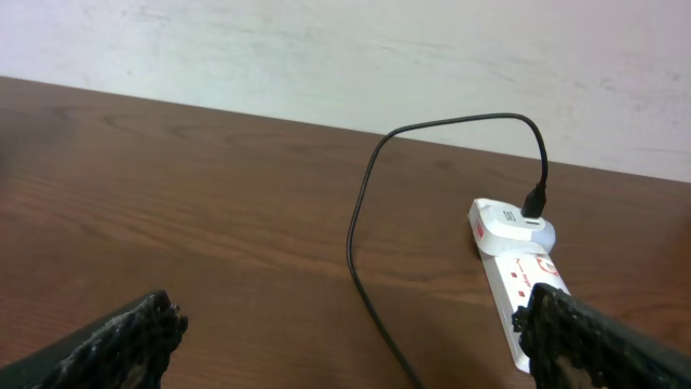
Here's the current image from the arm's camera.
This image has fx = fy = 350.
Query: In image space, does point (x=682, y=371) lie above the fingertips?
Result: No
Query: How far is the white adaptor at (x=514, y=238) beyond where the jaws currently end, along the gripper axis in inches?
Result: 8.5 inches
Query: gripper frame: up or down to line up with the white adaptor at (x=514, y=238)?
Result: Down
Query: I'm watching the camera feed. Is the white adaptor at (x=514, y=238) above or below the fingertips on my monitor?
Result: Above
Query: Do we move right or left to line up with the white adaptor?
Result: Right
